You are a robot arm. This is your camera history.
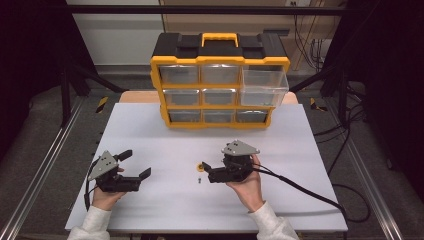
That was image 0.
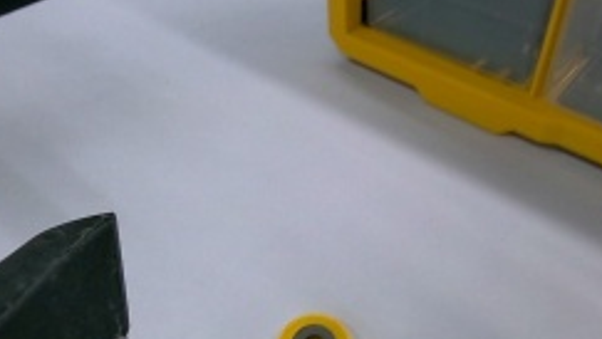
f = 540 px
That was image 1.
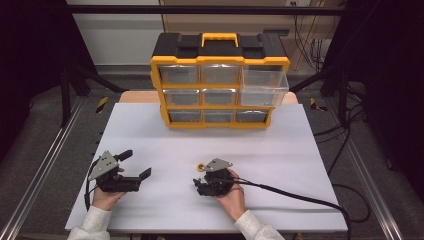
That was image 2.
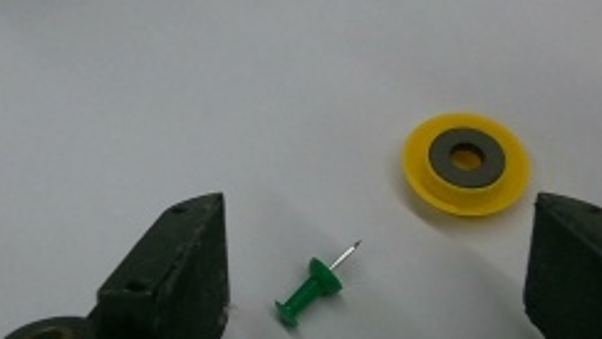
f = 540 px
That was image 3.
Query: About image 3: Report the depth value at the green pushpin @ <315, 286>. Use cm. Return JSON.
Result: {"answer_cm": 11.1}
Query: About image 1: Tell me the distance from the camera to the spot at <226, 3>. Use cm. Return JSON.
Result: {"answer_cm": 43.6}
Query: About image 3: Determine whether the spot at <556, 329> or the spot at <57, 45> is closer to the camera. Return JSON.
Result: {"answer": "spot at <556, 329>"}
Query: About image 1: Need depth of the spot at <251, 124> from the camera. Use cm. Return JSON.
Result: {"answer_cm": 32.0}
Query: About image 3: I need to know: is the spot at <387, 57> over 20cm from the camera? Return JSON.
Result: {"answer": false}
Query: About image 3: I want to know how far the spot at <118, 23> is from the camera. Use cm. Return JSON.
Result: {"answer_cm": 16.9}
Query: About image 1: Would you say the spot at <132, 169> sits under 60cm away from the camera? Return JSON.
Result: {"answer": true}
